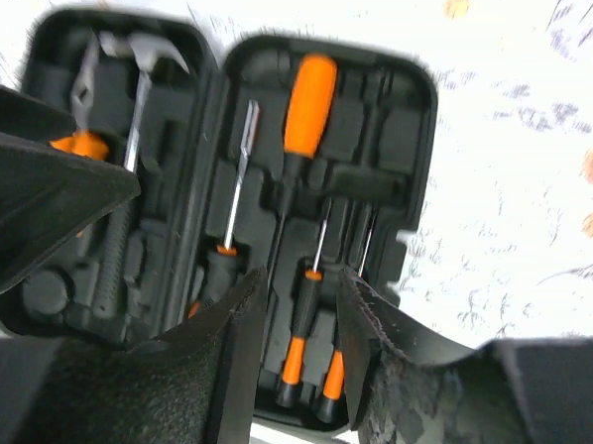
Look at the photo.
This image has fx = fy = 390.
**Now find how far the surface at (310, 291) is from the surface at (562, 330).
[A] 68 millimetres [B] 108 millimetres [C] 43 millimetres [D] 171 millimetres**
D

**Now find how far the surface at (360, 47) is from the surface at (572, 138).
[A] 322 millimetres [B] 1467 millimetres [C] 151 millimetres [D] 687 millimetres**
C

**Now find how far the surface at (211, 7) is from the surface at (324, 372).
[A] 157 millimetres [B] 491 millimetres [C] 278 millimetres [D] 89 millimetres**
C

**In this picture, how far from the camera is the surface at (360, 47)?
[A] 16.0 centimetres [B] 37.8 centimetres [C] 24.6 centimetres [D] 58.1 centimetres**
C

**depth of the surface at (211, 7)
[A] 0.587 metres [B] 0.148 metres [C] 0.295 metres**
C

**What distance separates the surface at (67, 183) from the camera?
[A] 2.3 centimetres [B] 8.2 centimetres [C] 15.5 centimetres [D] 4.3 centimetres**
C

